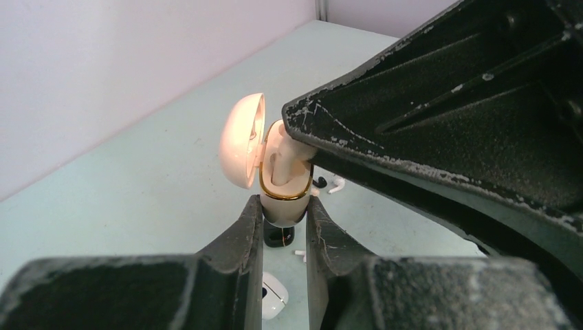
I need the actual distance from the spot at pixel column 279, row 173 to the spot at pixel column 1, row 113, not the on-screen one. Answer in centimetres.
62.7 centimetres
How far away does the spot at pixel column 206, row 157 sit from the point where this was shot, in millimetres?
556 millimetres
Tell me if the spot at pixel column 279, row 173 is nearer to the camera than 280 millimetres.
yes
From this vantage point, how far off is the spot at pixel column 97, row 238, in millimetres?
461 millimetres
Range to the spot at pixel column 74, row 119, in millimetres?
581 millimetres
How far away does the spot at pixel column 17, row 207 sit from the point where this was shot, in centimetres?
52.8 centimetres
